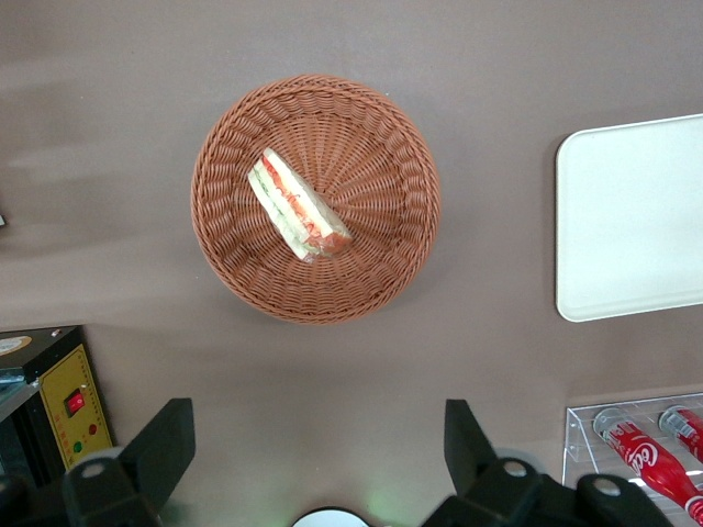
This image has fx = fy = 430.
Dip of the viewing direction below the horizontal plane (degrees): 74 deg
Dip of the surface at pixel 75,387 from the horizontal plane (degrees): 88 deg
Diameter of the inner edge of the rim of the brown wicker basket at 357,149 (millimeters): 273 mm
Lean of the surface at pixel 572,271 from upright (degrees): 88 deg
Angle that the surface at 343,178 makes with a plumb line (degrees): 85 deg
